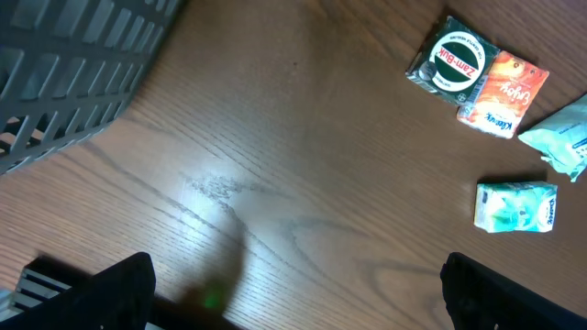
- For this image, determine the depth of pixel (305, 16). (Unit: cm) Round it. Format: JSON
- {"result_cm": 30}
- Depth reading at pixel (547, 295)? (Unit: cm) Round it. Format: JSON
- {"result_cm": 38}
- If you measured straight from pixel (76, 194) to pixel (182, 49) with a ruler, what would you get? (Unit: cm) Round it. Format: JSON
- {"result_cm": 20}
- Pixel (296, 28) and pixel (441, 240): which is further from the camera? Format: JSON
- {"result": "pixel (441, 240)"}
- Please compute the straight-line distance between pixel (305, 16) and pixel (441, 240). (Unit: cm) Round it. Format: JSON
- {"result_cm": 30}
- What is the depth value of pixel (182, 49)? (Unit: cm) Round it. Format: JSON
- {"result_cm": 30}
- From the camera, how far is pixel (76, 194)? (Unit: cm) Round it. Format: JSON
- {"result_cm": 33}
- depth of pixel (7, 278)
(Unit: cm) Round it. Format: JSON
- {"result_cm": 35}
